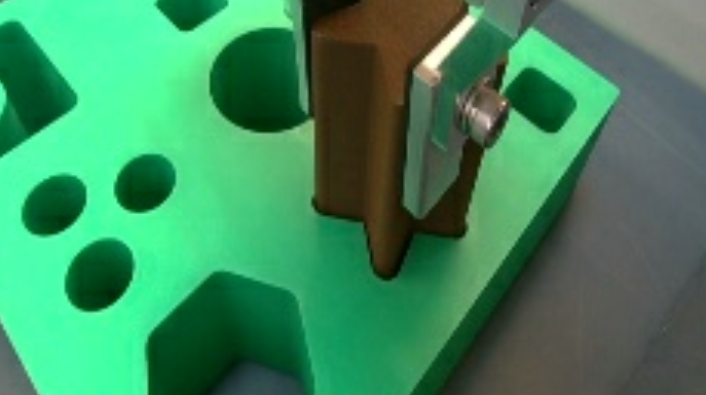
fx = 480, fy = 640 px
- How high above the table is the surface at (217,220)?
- 1.9in
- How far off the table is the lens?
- 7.4in
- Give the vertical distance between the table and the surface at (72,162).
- 1.9in
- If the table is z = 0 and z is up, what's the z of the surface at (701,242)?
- 0.0in
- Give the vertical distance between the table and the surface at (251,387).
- 0.0in
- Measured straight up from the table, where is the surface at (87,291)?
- 1.4in
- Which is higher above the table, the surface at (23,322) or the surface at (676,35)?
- the surface at (676,35)
